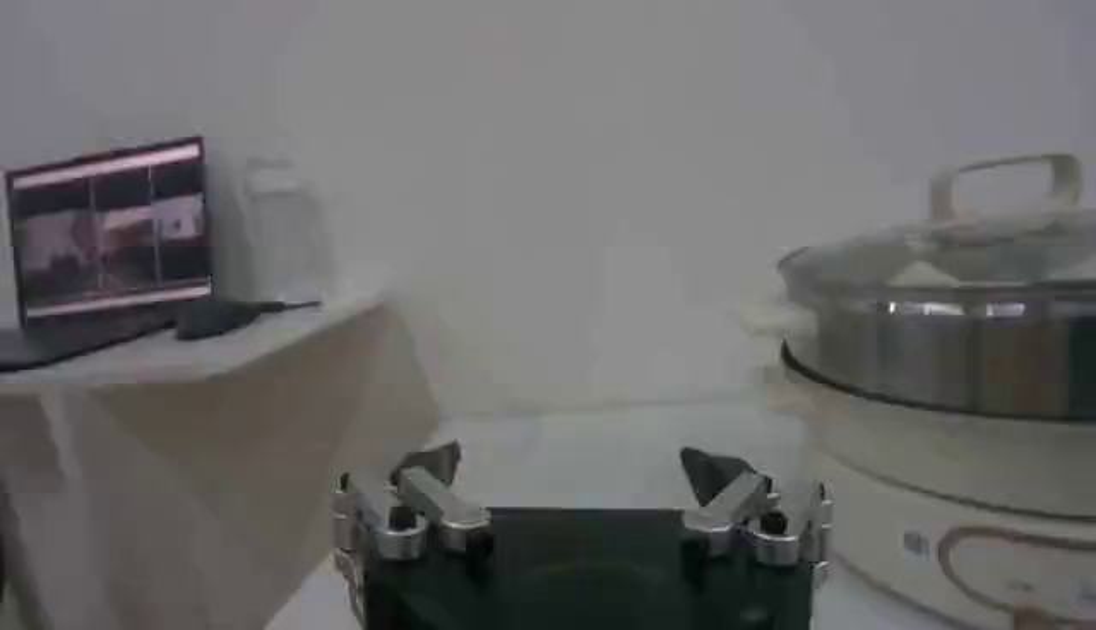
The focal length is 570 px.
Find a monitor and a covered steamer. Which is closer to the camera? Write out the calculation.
Monitor: pixel (110, 231), depth: about 86.2 cm
Covered steamer: pixel (959, 344), depth: about 29.9 cm
Depths: 29.9 < 86.2
Closer to the camera: covered steamer
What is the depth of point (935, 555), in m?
0.347
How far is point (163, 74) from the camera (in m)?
0.841
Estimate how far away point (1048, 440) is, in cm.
28.7
